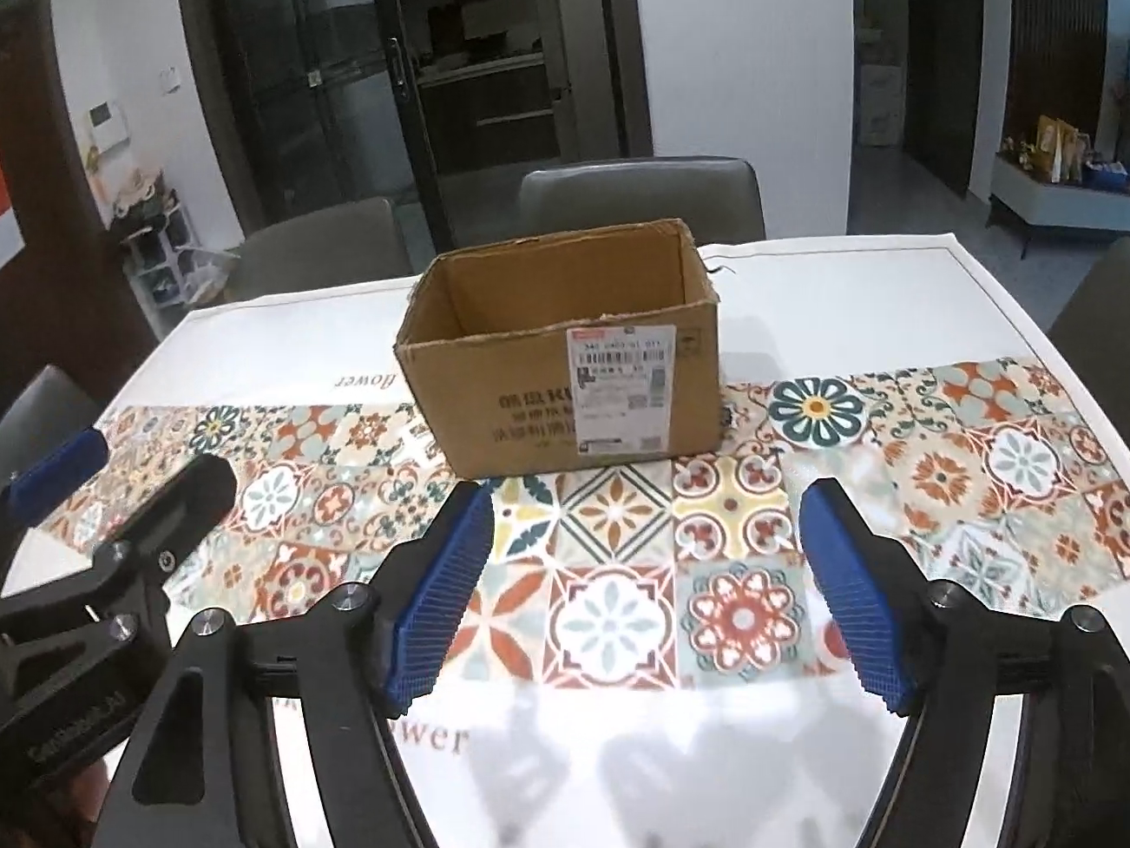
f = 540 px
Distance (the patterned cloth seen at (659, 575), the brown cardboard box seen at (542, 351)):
17.7 cm.
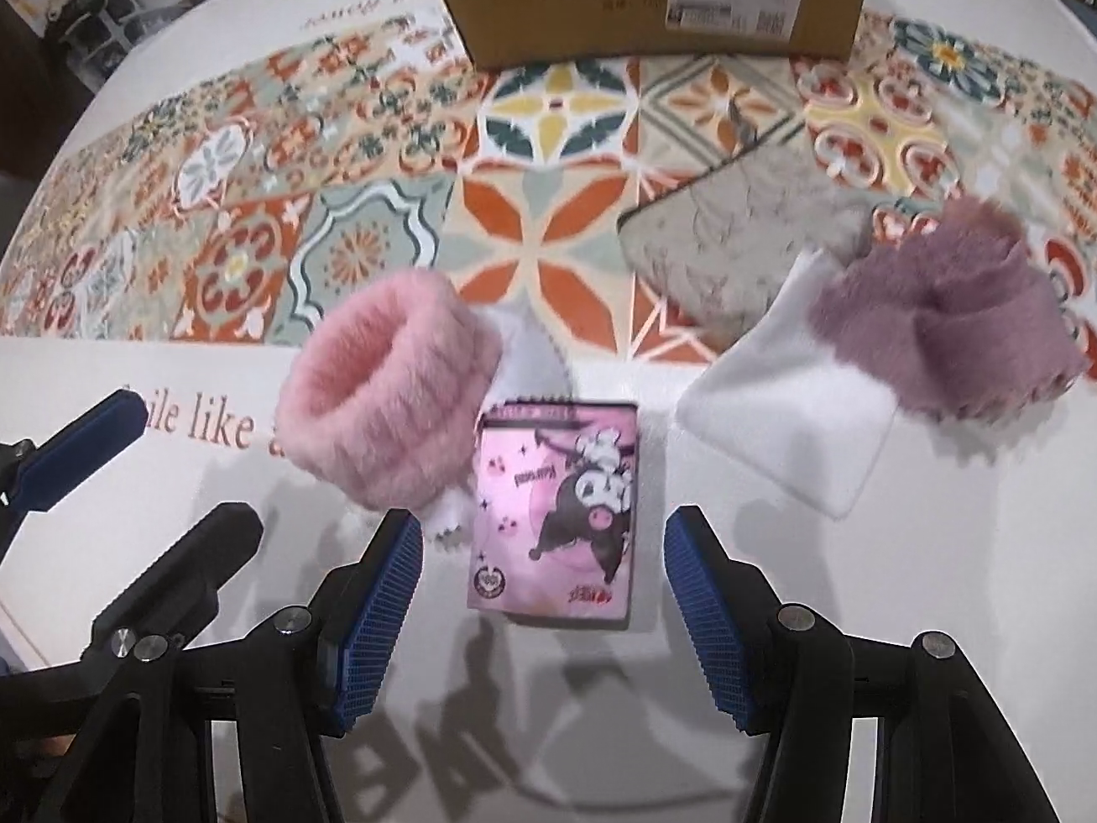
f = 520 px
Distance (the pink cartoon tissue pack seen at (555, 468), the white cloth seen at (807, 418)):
9.6 cm.
